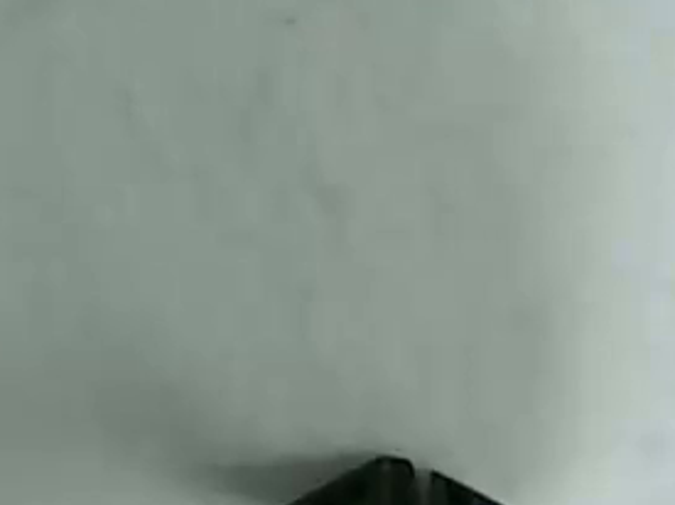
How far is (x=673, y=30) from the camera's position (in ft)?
0.35

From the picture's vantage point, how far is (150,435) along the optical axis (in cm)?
12.0

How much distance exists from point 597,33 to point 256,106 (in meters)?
0.04

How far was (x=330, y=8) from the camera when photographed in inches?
4.38

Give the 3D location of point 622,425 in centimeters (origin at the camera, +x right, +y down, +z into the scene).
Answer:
(3.0, 1.8, 11.5)

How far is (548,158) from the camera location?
0.11 m

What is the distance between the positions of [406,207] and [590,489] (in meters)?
0.04

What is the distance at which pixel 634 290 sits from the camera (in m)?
0.11

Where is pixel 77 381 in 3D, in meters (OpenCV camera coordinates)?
(-0.027, 0.014, 0.120)

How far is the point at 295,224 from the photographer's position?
4.54 inches

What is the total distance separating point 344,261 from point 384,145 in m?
0.01

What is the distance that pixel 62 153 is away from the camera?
0.12m

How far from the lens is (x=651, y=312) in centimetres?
11.3

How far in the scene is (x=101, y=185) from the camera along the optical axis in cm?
11.7

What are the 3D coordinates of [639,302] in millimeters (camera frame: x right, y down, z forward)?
(31, 5, 113)

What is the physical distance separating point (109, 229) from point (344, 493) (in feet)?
0.12

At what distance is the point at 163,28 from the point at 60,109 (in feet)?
0.04
